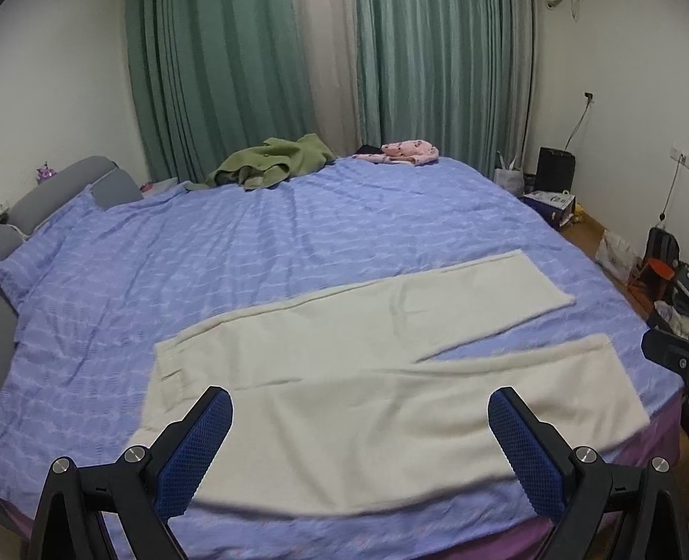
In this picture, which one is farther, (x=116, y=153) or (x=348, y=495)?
(x=116, y=153)

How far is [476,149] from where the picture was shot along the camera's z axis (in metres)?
2.327

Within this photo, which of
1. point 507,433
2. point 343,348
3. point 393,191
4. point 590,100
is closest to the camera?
point 507,433

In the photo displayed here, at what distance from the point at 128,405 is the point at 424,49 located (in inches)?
101.85

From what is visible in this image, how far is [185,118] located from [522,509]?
2656mm

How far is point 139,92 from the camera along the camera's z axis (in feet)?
5.547

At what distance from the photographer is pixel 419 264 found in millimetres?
724

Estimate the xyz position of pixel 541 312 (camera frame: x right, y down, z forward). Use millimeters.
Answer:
(418, 63, 561)

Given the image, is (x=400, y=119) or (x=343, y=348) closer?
(x=343, y=348)

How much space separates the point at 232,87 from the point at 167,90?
0.510m

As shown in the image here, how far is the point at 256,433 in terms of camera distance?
1.343 feet

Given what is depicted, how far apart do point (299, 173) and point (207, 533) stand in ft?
4.445

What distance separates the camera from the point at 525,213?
3.242 ft

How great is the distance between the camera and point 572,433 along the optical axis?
347 millimetres

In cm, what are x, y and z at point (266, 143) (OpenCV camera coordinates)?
(-39.5, -68.8, 142.3)

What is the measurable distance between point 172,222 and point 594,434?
142.3 cm

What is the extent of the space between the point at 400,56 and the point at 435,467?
2.454 m

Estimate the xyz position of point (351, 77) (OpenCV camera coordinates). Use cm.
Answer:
(3.4, -150.2, 194.5)

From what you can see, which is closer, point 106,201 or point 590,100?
point 106,201

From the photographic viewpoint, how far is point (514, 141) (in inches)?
90.80

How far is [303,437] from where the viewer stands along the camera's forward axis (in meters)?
0.402

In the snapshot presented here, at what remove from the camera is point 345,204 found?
1022mm

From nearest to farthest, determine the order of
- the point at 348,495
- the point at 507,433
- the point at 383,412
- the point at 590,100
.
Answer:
the point at 507,433
the point at 348,495
the point at 383,412
the point at 590,100
